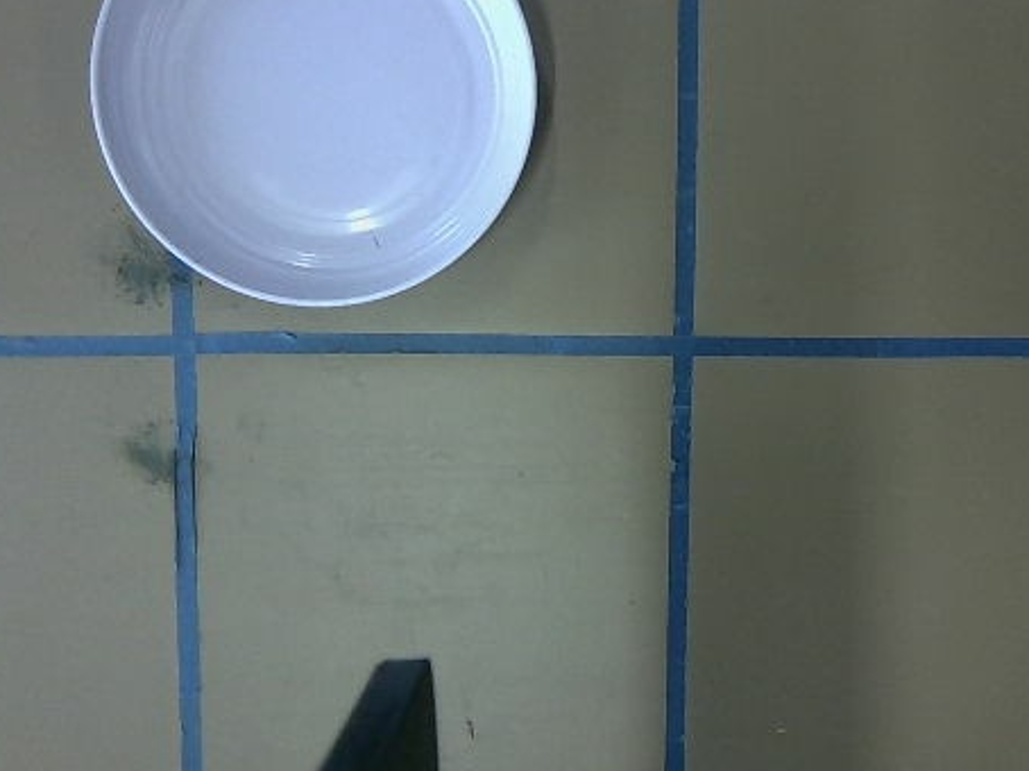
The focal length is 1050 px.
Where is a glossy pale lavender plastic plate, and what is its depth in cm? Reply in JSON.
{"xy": [313, 51], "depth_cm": 49.3}
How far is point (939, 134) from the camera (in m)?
0.515
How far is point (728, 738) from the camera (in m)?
0.533
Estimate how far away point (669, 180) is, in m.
0.510
